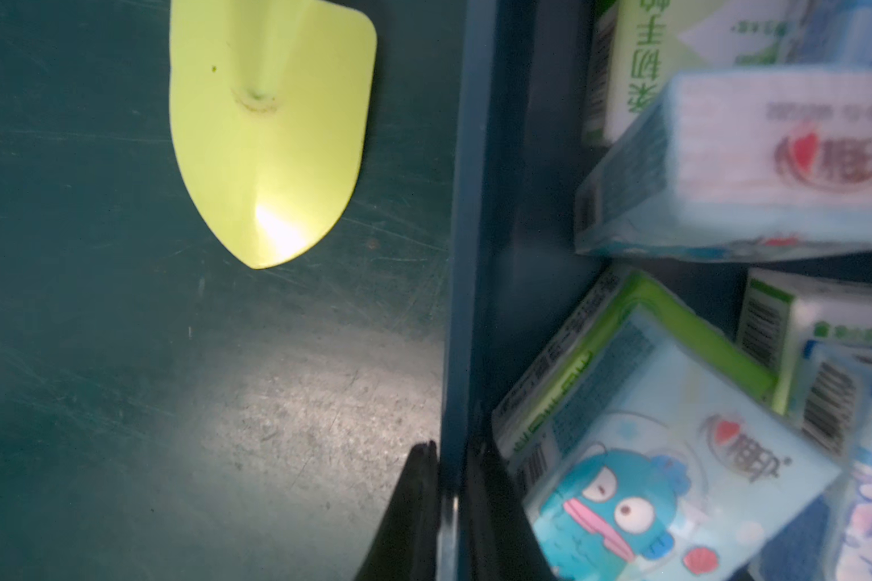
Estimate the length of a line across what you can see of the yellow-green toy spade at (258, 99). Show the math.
Real size ≈ 7.4 cm
Endpoints: (169, 99), (368, 99)
Apparent size = 368 - 169 = 199 px
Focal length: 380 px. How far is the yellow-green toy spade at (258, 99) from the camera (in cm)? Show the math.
Depth = focal length · real size / apparent size = 380 · 7.4 / 199 = 14.1 cm
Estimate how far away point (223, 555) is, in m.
0.177
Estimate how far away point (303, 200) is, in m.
0.145
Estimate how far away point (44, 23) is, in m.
0.149
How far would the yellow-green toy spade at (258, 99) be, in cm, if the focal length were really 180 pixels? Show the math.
Depth = focal length · real size / apparent size = 180 · 7.4 / 199 = 6.7 cm
